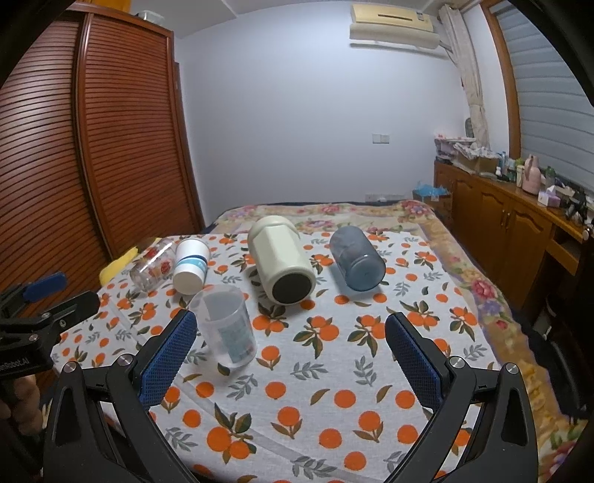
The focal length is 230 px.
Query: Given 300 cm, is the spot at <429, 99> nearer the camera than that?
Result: yes
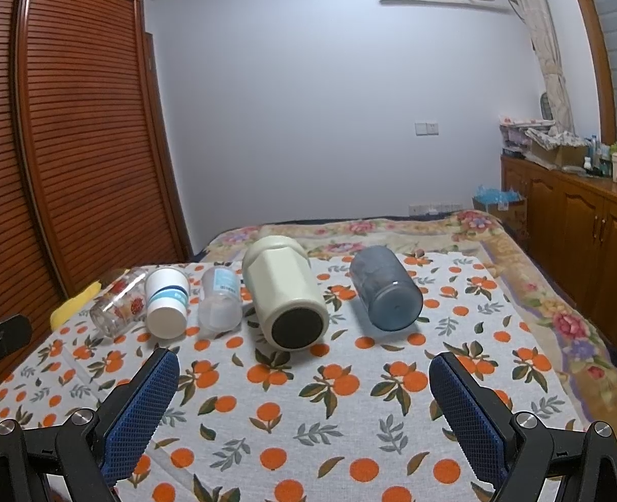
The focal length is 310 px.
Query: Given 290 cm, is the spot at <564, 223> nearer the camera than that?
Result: yes
